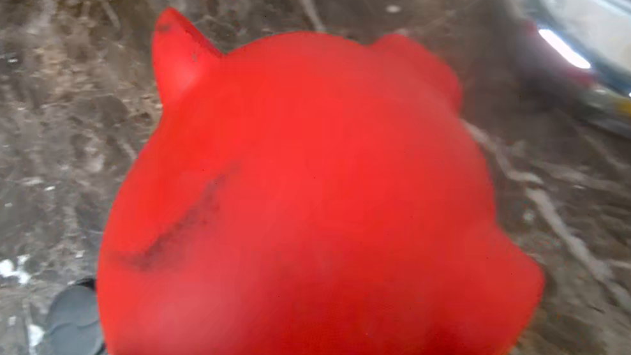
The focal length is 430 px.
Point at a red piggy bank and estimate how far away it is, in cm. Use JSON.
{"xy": [309, 261], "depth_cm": 8.3}
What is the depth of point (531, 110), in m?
0.167
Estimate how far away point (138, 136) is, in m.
0.211
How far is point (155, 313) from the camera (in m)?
0.089
